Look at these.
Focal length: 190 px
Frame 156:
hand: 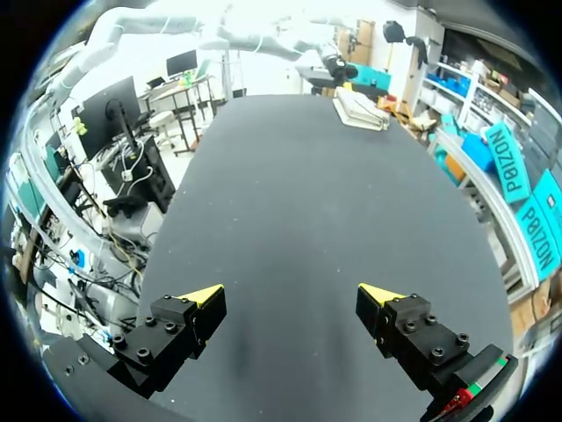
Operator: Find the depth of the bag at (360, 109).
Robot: Roughly 491 mm.
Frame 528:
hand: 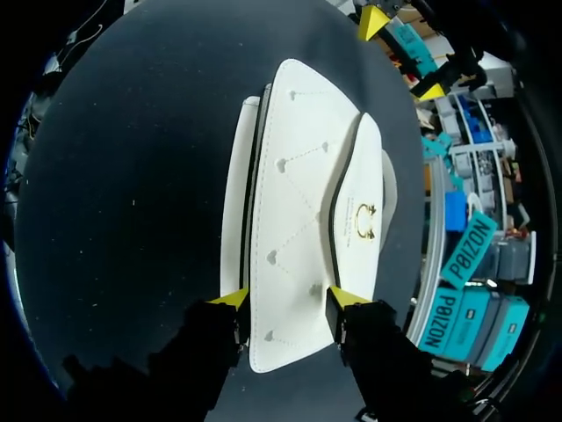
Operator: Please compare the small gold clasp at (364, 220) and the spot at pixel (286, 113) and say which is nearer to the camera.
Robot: That would be the spot at pixel (286, 113).
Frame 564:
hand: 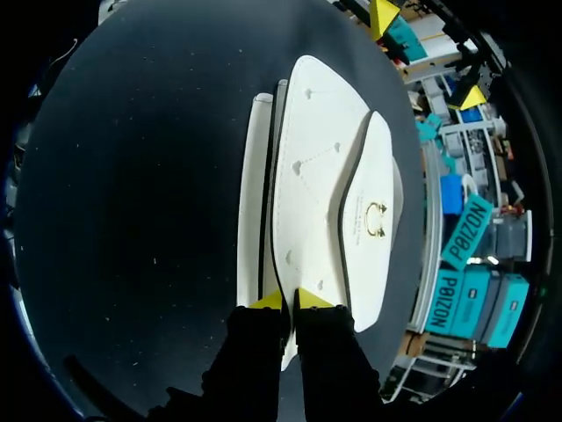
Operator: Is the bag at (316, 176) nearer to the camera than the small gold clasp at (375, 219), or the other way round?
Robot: Pretty sure it's the bag.
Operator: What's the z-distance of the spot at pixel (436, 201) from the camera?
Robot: The camera is 698 mm from the spot at pixel (436, 201).
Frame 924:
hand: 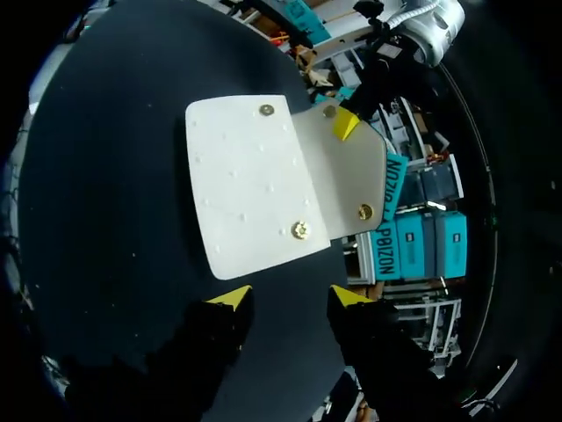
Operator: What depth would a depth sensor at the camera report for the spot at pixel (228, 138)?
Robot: Close to 181 mm.
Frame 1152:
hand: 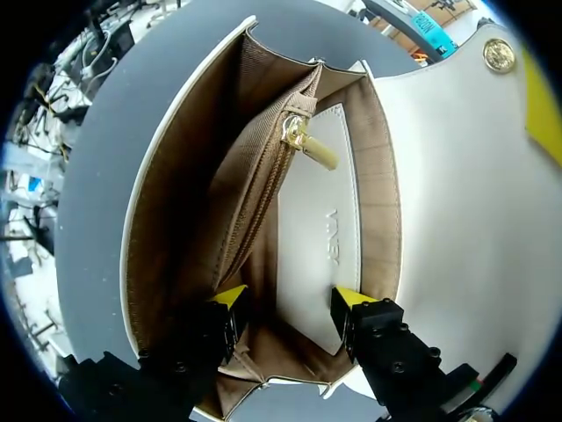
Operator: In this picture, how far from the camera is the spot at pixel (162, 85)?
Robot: Its depth is about 134 mm.
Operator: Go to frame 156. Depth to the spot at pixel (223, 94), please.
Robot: The camera is 1579 mm from the spot at pixel (223, 94).
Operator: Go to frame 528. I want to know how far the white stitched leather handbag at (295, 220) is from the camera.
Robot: I'd say 97 mm.
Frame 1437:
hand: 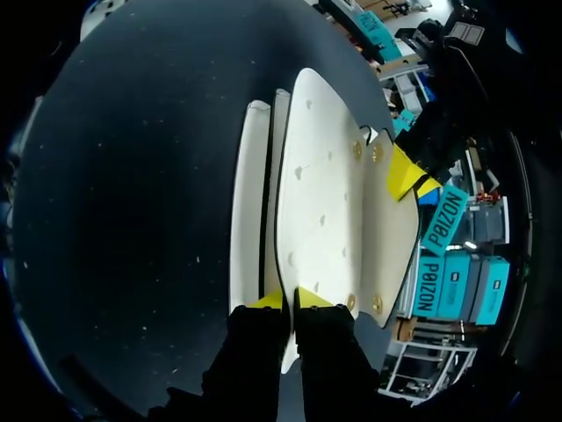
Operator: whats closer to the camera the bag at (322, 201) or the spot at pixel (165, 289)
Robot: That would be the spot at pixel (165, 289).
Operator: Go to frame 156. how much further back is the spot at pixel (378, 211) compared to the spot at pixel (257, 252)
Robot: Depth difference is 52 mm.
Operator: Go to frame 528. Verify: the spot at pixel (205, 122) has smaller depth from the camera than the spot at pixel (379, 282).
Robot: yes
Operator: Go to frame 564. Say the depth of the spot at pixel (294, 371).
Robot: Somewhere near 149 mm.
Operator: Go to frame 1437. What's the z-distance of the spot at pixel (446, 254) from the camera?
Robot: I'd say 711 mm.
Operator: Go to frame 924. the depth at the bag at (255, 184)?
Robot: Somewhere near 191 mm.
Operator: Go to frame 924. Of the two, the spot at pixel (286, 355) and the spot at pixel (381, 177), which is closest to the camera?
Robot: I'd say the spot at pixel (381, 177).
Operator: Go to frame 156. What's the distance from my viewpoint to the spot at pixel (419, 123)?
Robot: Looks like 1964 mm.
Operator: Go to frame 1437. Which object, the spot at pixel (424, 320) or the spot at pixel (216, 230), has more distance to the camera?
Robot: The spot at pixel (424, 320), it's more distant.
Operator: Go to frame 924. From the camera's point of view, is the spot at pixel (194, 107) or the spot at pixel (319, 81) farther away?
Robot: The spot at pixel (319, 81) sits farther back.
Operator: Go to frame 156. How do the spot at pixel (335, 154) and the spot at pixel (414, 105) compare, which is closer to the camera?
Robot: The spot at pixel (335, 154) is the nearer one.
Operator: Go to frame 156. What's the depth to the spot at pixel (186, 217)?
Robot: Roughly 267 mm from the viewpoint.
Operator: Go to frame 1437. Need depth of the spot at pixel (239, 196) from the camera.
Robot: 127 mm from the camera.
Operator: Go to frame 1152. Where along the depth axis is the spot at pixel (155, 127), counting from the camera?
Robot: The spot at pixel (155, 127) sits about 135 mm away.
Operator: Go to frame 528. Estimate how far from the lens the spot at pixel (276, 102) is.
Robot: Roughly 87 mm.
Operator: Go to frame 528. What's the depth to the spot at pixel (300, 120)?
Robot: Roughly 97 mm.
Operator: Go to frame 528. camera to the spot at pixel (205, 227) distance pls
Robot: Roughly 121 mm.
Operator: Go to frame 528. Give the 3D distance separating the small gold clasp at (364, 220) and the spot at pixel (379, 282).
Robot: Estimated: 177 mm.
